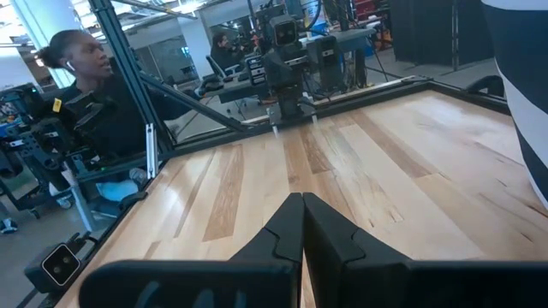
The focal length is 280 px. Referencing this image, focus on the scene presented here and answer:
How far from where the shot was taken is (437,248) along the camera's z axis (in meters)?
0.278

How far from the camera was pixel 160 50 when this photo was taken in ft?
12.522

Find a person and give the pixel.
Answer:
[86, 94]

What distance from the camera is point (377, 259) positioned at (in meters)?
0.058

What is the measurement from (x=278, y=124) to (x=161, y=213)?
0.371m

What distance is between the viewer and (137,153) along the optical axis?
0.808 m

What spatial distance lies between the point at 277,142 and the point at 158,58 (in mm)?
3822

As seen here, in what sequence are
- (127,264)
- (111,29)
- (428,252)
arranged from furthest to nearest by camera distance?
1. (111,29)
2. (428,252)
3. (127,264)

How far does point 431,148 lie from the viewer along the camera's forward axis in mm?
453

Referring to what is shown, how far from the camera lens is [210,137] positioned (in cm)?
81.0

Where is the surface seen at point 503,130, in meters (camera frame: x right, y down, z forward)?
(0.367, -0.041, 0.442)

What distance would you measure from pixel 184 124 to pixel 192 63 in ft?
11.041

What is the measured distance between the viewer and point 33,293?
1.213 feet

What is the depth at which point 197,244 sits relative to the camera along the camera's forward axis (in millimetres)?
389

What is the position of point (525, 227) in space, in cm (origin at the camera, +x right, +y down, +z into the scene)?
(24.8, 7.1, 27.4)

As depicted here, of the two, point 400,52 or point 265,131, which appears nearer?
point 265,131

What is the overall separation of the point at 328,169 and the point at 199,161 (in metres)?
0.349
